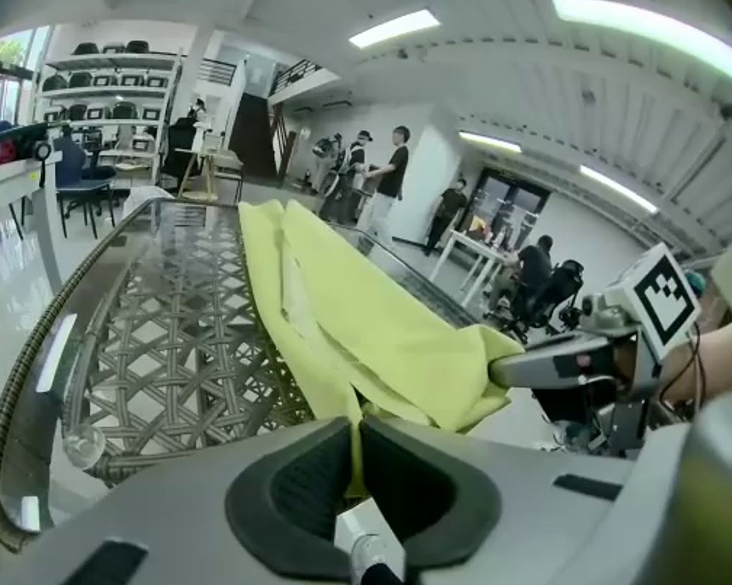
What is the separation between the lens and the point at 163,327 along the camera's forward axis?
156 mm

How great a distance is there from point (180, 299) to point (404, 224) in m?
4.692

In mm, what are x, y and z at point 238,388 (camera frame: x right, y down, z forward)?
(-101, 76, 148)

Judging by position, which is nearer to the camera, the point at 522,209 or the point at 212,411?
the point at 212,411

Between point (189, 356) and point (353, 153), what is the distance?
377.8 centimetres

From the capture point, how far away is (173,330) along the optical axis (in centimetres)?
16.1

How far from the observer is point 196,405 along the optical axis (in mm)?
121

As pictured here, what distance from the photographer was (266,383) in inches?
6.40

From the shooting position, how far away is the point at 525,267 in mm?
2216

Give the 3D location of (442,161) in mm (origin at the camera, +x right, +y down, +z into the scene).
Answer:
(1569, -2690, 4082)

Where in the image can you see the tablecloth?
(347, 311)

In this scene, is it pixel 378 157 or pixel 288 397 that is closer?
pixel 288 397

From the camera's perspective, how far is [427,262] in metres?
4.057

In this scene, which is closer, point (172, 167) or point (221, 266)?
point (221, 266)

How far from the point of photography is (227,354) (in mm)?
168

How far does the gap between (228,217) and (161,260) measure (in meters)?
0.242

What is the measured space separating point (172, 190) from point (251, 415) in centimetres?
375.6

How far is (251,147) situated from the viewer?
4987 mm
